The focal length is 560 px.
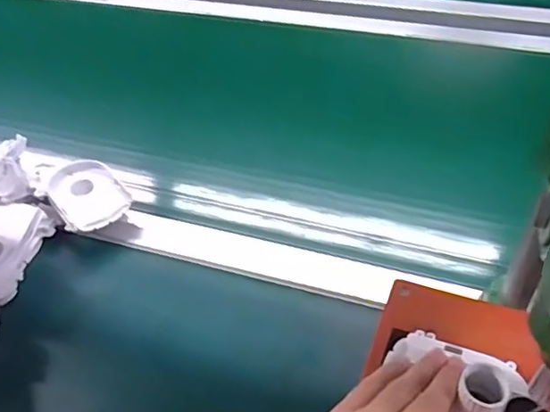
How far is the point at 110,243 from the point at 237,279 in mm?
125

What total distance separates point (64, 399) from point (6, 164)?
0.744 ft

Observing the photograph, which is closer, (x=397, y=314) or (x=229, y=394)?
(x=397, y=314)

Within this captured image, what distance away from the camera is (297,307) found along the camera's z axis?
20.55 inches

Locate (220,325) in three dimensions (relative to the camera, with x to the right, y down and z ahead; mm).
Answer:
(-48, 107, 494)

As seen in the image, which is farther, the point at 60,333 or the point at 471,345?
the point at 60,333

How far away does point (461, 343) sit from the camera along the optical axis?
1.183ft

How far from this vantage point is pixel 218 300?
20.09 inches

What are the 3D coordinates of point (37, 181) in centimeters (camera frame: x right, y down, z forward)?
(-23.4, -2.4, 54.5)

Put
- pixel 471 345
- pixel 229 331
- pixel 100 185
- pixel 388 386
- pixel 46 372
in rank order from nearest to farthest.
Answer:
pixel 388 386 → pixel 471 345 → pixel 46 372 → pixel 229 331 → pixel 100 185

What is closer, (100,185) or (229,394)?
(229,394)

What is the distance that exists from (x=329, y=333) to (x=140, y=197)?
0.726 ft

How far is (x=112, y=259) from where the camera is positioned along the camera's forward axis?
0.514 metres

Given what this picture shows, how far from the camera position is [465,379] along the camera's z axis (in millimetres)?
323

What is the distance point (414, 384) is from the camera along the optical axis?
0.322 metres

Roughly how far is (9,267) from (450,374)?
36.6 cm

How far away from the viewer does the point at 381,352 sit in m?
0.359

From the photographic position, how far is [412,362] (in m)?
0.339

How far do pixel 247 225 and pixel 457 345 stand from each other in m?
0.244

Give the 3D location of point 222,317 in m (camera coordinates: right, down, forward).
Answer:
(-0.047, 0.100, 0.500)

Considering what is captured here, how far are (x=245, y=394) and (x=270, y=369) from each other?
0.100ft

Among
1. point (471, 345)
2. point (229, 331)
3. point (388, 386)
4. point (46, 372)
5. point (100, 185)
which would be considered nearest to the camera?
point (388, 386)

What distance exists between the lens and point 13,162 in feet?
1.714
